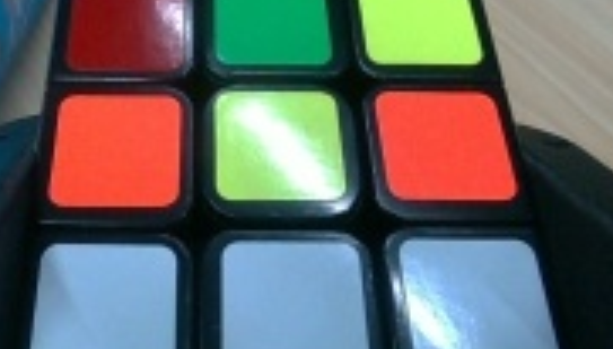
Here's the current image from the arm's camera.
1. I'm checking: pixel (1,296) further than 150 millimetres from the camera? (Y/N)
N
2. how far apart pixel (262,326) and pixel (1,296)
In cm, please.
Close to 2.8 centimetres.
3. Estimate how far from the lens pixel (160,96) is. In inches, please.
That's 3.7 inches.
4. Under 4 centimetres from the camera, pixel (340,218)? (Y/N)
N
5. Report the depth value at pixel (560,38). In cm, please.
The camera is 21.6 centimetres from pixel (560,38).
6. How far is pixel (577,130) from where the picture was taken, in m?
Close to 0.200 metres.
